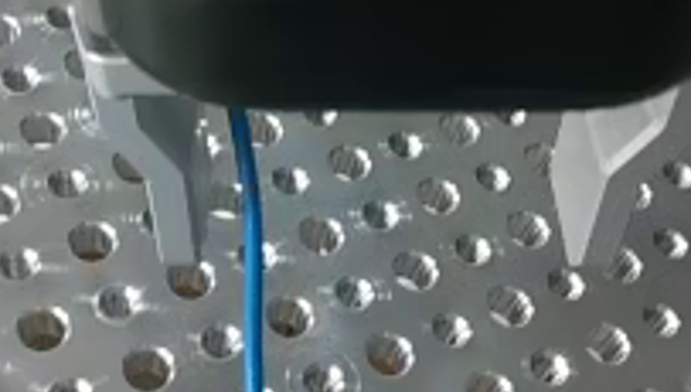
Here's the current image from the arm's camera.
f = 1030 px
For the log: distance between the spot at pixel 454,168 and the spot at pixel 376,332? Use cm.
Close to 4.5cm.
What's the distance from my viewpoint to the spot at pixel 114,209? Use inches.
7.9in.
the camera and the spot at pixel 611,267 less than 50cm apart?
Yep.
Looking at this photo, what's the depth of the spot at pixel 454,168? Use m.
It's roughly 0.224m from the lens.
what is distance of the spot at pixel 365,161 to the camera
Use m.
It's roughly 0.221m from the lens.
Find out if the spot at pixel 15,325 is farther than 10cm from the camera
Yep.
